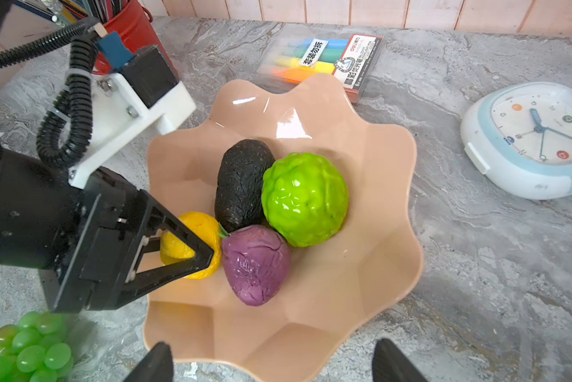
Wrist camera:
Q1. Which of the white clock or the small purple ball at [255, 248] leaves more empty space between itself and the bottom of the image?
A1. the white clock

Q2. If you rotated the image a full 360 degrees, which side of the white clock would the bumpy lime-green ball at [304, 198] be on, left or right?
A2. left

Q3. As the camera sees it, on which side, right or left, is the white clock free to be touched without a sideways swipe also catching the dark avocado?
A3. right

